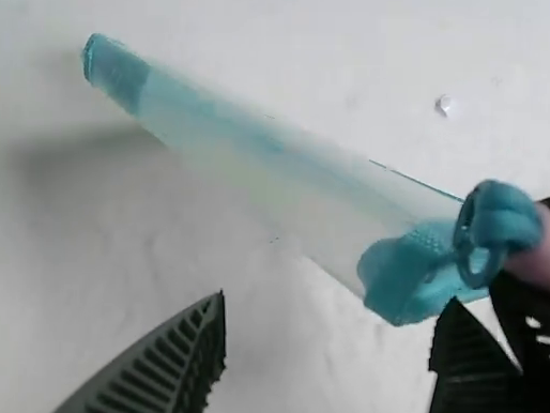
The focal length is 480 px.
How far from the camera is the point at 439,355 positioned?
10.5 cm

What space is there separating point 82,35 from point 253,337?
238 millimetres

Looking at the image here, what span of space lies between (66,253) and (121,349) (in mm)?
69

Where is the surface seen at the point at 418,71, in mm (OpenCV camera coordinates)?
(103, -97, 353)

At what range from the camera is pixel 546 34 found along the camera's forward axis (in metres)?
0.37

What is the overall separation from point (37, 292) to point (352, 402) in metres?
0.20

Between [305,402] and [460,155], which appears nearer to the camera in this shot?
[305,402]

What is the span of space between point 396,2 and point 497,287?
0.30 m

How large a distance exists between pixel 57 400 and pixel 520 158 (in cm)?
33.6

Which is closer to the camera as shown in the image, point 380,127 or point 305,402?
point 305,402

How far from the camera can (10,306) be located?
28.6cm

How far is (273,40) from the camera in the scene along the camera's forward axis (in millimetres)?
349

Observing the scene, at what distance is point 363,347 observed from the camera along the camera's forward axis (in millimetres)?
303

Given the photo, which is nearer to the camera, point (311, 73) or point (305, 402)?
point (305, 402)

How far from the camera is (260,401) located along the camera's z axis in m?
0.29

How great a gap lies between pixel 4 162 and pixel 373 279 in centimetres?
26.6

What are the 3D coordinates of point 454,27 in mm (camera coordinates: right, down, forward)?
(131, -132, 364)

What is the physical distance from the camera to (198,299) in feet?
0.98

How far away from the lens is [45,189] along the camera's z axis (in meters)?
0.31

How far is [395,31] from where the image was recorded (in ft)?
1.18

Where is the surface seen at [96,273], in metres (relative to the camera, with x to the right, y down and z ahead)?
(-0.111, 0.042, 0.296)
